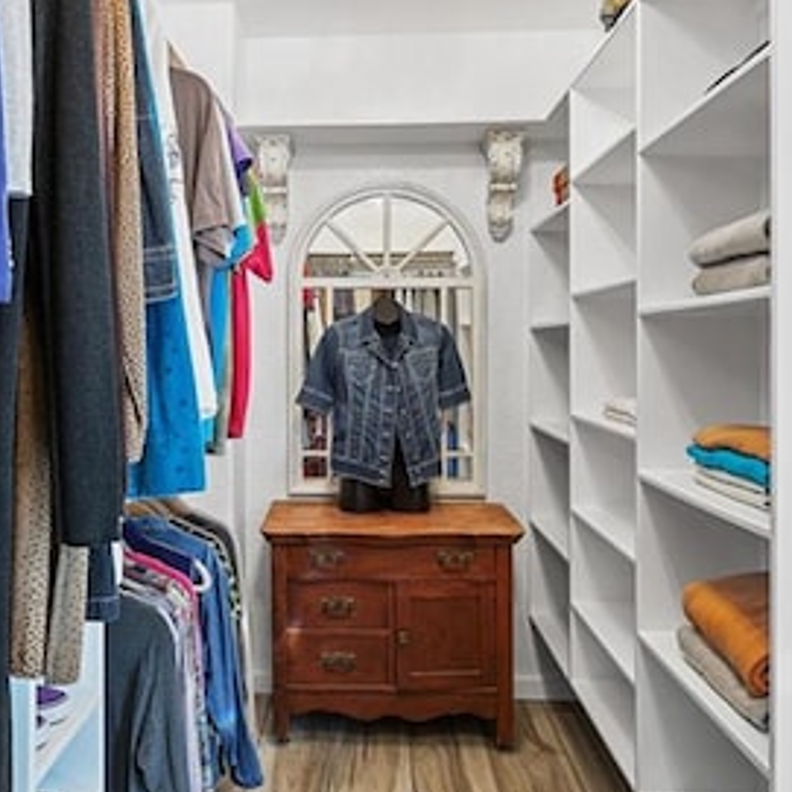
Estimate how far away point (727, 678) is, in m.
1.455
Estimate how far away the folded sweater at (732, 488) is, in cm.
148.3
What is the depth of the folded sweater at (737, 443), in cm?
150.0
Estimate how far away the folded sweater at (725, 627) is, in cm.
147.3
